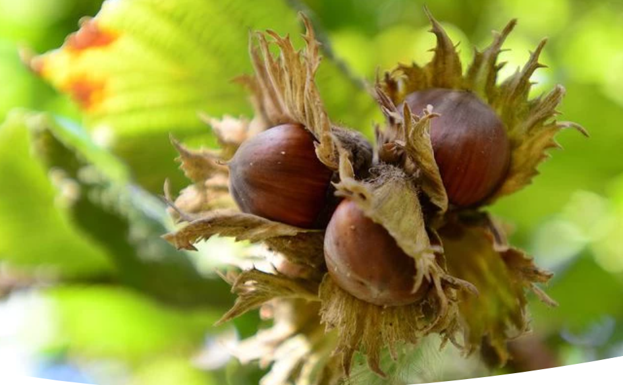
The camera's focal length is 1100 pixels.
Edge to edge, how wide is the husk at (500, 97)? Reply in plain English. The width across the husk at (500, 97) works out to 2.7 cm.
Between the blurred leaf at (120, 215) and the hazelnut at (465, 144), which is nearer the lens? Reply in plain English. Comparing the hazelnut at (465, 144) and the blurred leaf at (120, 215), the smaller distance from the camera belongs to the hazelnut.
longest dimension the hazelnut at (465, 144)
Reply in plain English. At full length, the hazelnut at (465, 144) measures close to 1.7 cm.
